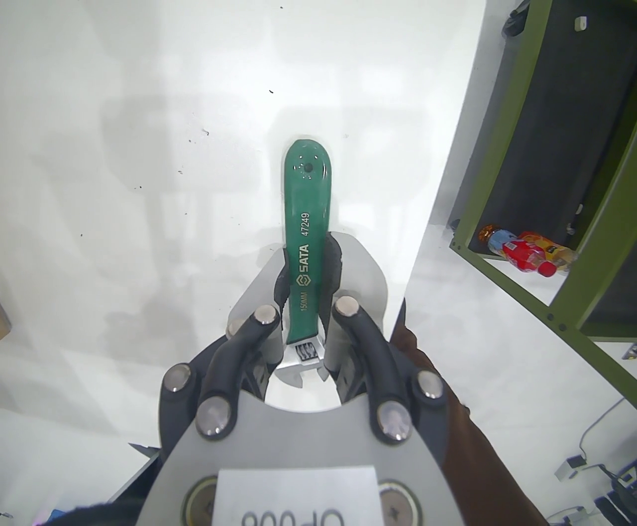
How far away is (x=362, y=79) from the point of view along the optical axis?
3.57 inches

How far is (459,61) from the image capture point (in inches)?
3.40

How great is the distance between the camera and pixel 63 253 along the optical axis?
130mm

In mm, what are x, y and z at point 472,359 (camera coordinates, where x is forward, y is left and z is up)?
(1012, -712, -472)

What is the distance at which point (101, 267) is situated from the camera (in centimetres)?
13.3

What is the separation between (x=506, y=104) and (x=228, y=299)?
73.4 cm

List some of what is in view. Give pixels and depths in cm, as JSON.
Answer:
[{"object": "wrench", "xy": [305, 209], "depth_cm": 11.0}]

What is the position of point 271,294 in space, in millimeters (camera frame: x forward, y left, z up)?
(97, 16, -17)

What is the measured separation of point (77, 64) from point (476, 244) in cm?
77.9

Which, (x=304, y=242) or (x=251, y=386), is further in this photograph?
(x=304, y=242)

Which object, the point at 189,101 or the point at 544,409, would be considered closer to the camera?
the point at 189,101

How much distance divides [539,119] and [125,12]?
2.561 ft

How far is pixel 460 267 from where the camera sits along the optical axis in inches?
32.65

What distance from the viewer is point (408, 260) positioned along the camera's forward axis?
0.410ft

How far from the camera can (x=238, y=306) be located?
0.093 m

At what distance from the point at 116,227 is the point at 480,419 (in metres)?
1.733

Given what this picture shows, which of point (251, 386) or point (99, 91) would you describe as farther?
point (99, 91)

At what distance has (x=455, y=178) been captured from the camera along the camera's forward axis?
0.706m
